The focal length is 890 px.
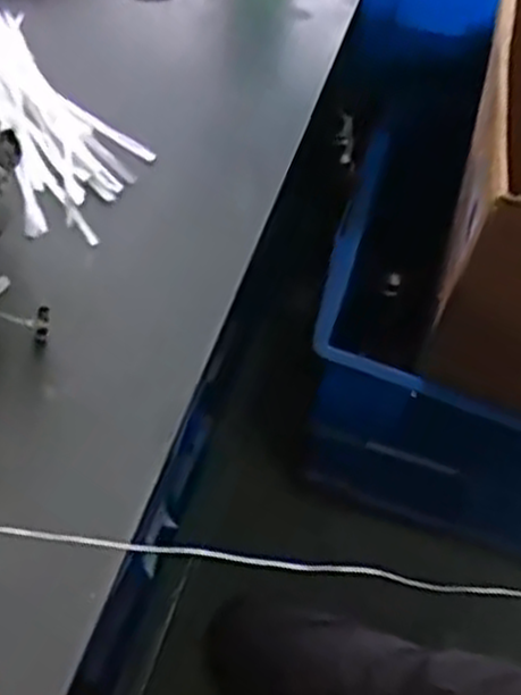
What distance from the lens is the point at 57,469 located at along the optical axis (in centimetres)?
69.6

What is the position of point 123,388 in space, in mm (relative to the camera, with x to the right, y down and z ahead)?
(-110, 33, 707)

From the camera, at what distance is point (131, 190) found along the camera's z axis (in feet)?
2.615

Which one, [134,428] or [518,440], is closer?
[134,428]

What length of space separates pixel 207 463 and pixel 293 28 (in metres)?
0.715

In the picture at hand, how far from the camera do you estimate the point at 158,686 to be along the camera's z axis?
1.129m

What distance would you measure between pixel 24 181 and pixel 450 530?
86.9 cm

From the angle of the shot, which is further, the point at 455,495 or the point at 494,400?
the point at 455,495

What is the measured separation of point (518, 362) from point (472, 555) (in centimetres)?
52.5

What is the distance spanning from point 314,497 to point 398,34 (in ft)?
2.287

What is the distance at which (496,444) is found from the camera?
1.084 metres

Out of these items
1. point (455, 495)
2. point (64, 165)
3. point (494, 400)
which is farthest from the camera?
point (455, 495)

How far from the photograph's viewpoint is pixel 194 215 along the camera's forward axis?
31.87 inches

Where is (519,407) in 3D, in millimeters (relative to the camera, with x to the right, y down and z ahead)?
(292, 67, 1015)

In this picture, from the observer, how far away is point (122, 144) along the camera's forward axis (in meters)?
0.811

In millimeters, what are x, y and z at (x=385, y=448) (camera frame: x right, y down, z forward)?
(173, 139, 1244)

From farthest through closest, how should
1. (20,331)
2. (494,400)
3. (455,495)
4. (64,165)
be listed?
(455,495)
(494,400)
(64,165)
(20,331)

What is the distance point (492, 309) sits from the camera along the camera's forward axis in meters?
0.900

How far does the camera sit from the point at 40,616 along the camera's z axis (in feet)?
2.046

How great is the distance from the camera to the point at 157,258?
0.780 metres

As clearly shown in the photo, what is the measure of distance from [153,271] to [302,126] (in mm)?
217

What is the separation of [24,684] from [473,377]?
0.602 metres

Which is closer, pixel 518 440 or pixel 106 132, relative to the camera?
pixel 106 132
